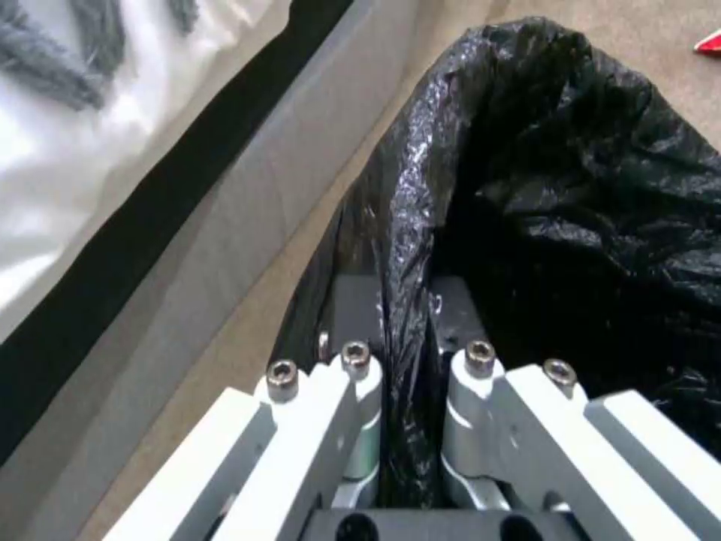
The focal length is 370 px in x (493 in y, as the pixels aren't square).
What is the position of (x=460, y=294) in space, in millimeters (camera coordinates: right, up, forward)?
(31, -6, 114)

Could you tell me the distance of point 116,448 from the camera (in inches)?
17.45

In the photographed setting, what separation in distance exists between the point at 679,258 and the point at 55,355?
1.393ft

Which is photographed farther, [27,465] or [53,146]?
[27,465]

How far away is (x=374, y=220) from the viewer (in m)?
0.129

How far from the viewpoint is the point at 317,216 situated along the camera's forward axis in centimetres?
66.2

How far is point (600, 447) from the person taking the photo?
67mm

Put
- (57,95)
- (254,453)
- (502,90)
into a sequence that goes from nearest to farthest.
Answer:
(254,453)
(502,90)
(57,95)

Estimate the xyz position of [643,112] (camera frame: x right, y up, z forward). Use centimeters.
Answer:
(12.3, 5.1, 15.8)

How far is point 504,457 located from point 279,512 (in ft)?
0.175

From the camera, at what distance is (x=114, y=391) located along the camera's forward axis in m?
0.416

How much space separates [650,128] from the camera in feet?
0.521

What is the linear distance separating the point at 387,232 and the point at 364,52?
62.1 cm

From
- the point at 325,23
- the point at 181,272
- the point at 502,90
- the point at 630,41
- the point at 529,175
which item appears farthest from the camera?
the point at 630,41

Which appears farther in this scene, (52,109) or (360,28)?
(360,28)

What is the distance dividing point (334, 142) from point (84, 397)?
1.496 ft

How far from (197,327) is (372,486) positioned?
1.544 ft

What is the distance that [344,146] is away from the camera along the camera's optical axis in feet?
2.257

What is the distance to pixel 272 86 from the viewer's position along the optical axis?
49.5cm

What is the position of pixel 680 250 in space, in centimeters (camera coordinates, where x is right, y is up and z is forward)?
(14.3, 0.6, 16.2)

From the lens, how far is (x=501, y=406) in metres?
0.083

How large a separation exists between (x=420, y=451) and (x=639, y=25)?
1030mm

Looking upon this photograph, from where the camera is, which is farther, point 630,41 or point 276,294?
point 630,41
